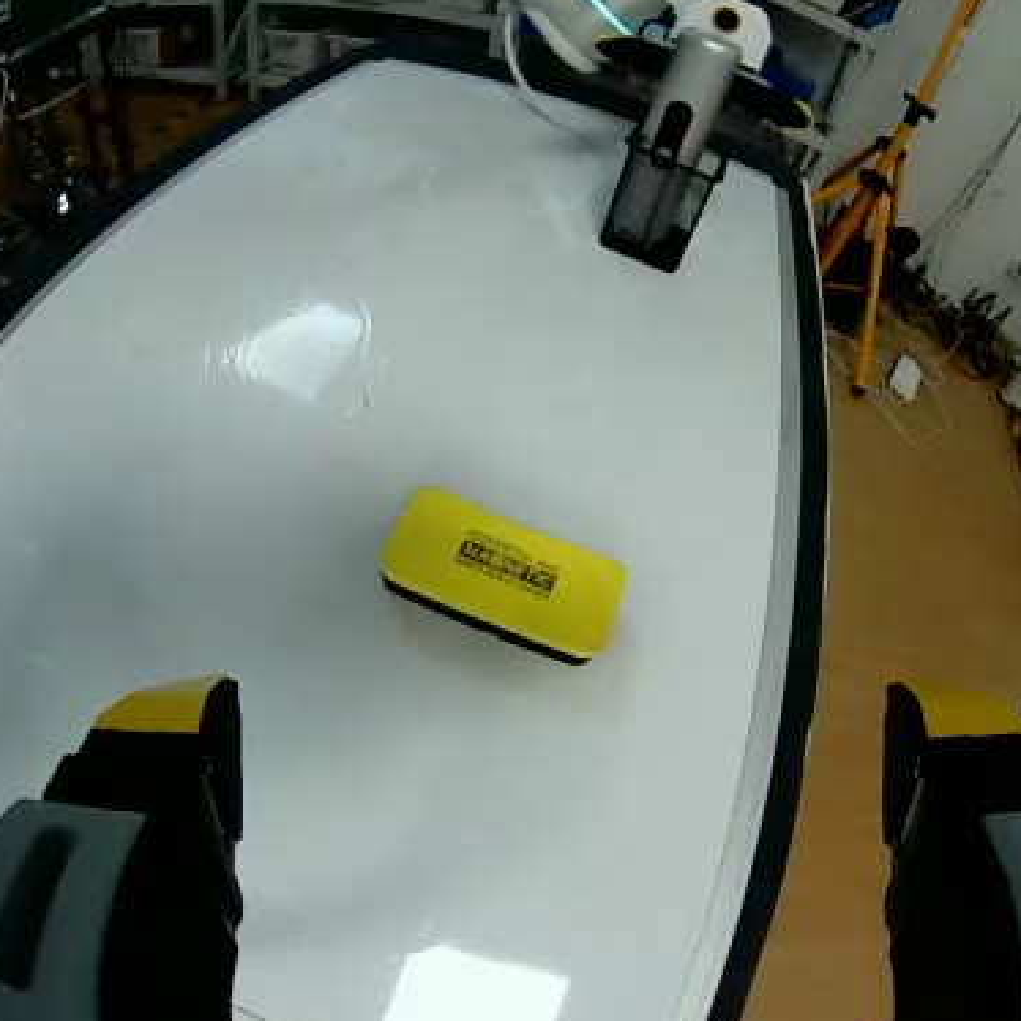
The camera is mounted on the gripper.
How long is the yellow eraser at (544, 593) from one end to the other, in metres?
0.109

Report the depth value at the yellow eraser at (544, 593). Use metres.
0.255

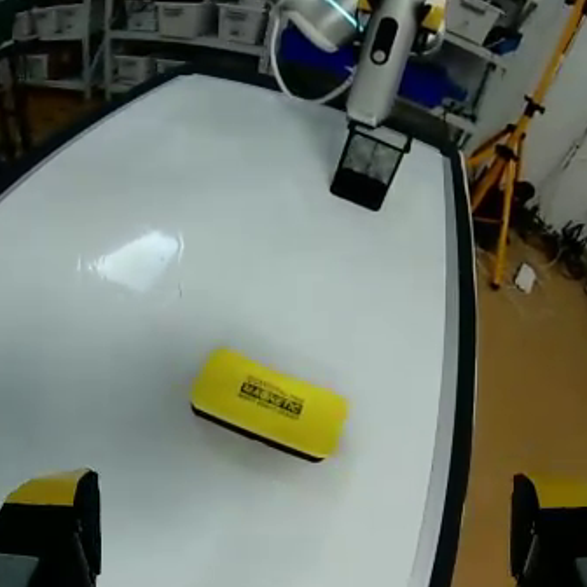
Report the depth value at the yellow eraser at (275, 407). Use metres.
0.256

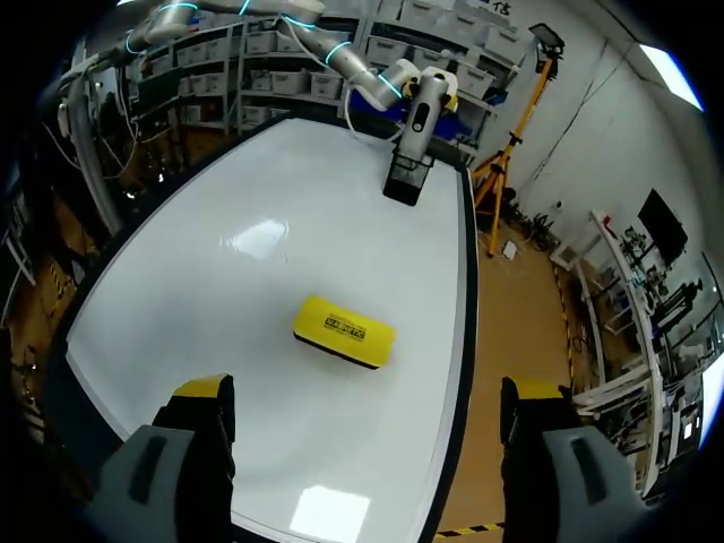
Report the depth value at the yellow eraser at (347, 334). Use metres.
0.256

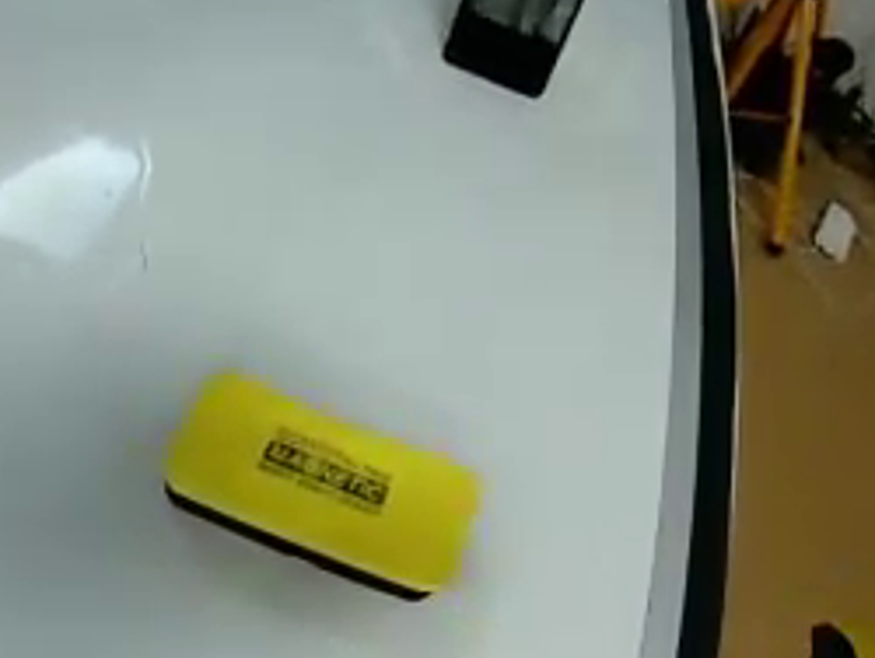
Report the depth value at the yellow eraser at (334, 491). Use metres.
0.256

